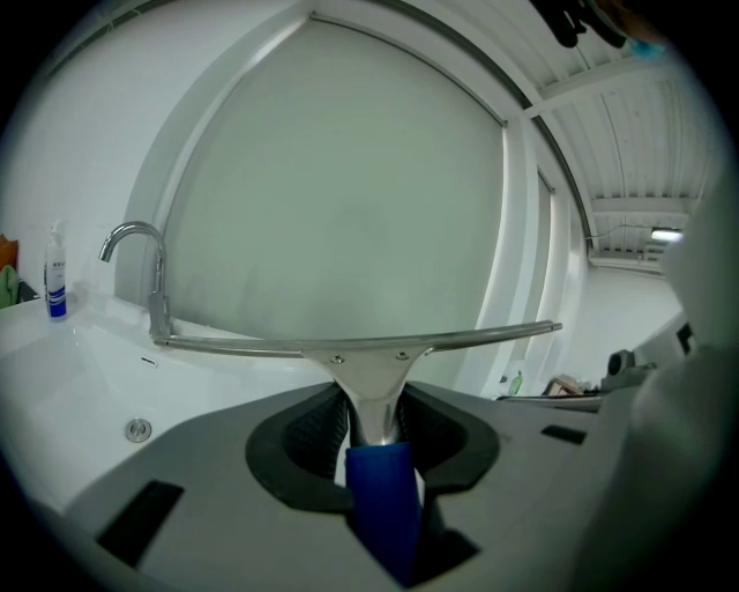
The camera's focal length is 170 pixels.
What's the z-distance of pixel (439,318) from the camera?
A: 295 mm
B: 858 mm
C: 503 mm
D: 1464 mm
B: 858 mm

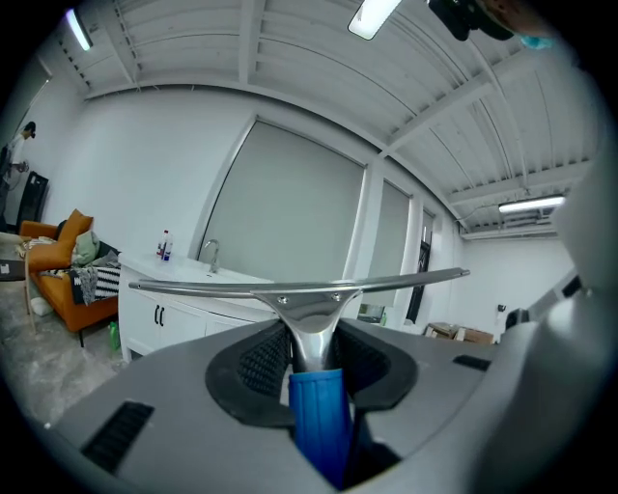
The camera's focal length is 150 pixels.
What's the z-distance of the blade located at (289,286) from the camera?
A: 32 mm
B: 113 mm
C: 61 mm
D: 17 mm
B: 113 mm

